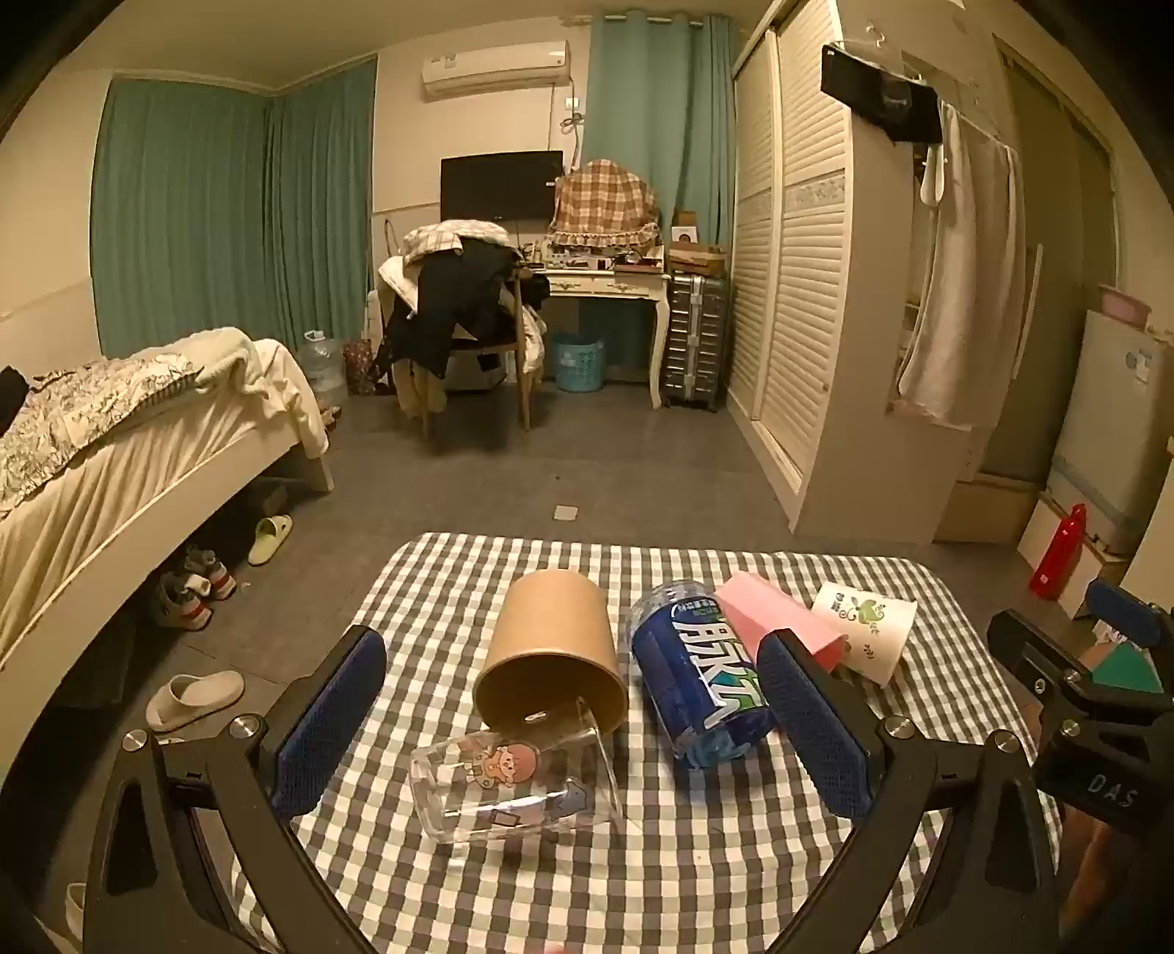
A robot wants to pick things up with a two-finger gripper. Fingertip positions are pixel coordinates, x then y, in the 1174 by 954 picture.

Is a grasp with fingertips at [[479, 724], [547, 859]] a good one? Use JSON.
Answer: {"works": true}

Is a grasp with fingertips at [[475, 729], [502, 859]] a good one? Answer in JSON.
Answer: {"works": true}

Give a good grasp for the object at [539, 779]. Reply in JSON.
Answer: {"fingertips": [[503, 719], [537, 859]]}

